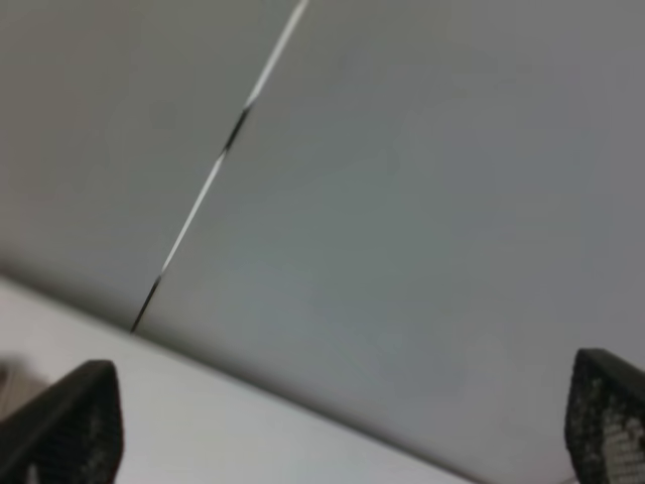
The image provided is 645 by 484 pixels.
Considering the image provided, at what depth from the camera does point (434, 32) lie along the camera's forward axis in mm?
285

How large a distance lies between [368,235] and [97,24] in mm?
194

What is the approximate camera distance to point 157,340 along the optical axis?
19.05 inches

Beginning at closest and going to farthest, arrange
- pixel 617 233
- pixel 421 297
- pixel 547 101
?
pixel 547 101 < pixel 617 233 < pixel 421 297

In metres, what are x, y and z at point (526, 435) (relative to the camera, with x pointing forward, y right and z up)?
(0.527, 0.172, -0.164)

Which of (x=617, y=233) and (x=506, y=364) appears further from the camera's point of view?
(x=506, y=364)

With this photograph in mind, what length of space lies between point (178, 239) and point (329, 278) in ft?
0.354

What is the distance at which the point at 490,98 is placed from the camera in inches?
11.99

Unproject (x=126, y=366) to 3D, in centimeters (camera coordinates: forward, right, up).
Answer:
(45.8, -14.7, -9.2)

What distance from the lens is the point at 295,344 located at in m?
0.493

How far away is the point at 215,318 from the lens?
1.598 feet

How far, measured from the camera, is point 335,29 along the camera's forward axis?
29.2 centimetres

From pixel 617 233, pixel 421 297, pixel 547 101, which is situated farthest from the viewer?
pixel 421 297

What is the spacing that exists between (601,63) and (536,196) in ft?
0.275

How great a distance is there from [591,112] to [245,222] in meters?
0.214

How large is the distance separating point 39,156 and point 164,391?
7.46 inches

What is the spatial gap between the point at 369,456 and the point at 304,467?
64 mm

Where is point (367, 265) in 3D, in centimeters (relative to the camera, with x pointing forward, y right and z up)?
(41.2, 2.9, -1.5)

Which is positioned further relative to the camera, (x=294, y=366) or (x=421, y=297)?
(x=294, y=366)

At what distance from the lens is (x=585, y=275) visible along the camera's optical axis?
15.10 inches

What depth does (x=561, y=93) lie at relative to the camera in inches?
11.64

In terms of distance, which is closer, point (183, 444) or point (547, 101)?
point (547, 101)

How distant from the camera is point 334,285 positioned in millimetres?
432
